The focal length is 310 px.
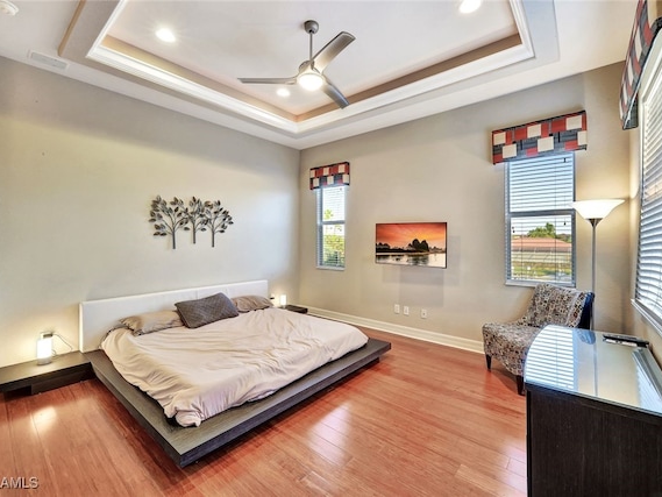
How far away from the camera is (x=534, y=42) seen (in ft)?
8.82

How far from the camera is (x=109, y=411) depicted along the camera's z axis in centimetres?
254

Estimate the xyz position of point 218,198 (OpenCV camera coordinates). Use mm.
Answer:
(-1729, -768, 4668)

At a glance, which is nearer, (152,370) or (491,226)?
(152,370)

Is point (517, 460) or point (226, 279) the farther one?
point (226, 279)

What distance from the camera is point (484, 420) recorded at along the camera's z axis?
2459 mm

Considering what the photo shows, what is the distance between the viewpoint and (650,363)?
5.49ft

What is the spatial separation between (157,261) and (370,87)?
3.64 m

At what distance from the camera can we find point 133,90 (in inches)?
141

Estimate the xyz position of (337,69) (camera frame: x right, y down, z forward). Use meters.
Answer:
(0.08, -2.12, 3.60)

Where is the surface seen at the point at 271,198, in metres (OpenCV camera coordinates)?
(-1.07, -0.90, 5.48)

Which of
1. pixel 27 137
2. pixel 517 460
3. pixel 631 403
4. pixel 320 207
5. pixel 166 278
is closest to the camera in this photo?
pixel 631 403

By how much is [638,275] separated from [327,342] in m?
2.74

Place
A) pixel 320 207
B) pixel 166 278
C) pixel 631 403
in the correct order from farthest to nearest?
1. pixel 320 207
2. pixel 166 278
3. pixel 631 403

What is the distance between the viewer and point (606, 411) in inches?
49.1

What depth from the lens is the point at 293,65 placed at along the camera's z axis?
138 inches

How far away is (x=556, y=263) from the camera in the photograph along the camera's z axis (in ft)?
11.3

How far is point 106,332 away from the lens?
345 centimetres

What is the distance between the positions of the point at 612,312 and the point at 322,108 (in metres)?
4.39

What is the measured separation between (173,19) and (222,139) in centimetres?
202

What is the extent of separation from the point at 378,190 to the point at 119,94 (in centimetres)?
366

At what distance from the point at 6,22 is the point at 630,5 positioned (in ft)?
16.0

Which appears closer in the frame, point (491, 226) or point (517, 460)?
point (517, 460)
